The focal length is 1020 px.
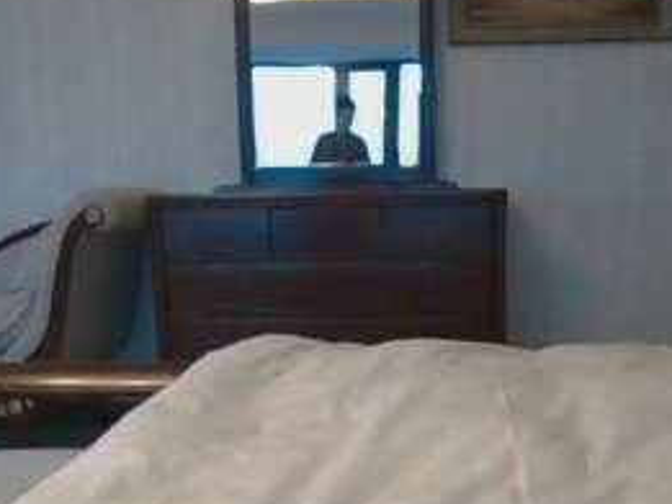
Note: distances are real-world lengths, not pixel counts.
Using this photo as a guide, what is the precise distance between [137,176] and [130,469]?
293.6 centimetres

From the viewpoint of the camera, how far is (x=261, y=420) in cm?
130.2

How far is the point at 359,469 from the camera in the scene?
3.312 feet

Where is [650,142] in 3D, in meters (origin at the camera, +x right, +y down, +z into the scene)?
(1.126, -0.387, 3.647)

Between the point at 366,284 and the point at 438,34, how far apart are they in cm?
99.0

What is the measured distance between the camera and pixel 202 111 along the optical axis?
3802 mm

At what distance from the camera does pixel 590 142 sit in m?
3.669

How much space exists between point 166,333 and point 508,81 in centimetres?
149.4

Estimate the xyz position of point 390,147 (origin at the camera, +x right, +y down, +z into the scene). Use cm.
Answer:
(19.9, -36.4, 371.8)

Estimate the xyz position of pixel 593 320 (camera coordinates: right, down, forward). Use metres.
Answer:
(0.952, 0.254, 3.703)

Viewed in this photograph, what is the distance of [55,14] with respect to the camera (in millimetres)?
3833

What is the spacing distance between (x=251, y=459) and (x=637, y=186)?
2883 millimetres

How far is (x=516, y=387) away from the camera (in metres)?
1.367

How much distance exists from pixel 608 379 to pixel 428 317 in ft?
6.111

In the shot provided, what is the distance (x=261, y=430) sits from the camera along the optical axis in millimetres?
1243

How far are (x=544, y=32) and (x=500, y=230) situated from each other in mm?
842

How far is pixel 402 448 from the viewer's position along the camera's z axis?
1.076 m

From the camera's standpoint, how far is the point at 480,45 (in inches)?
145.08
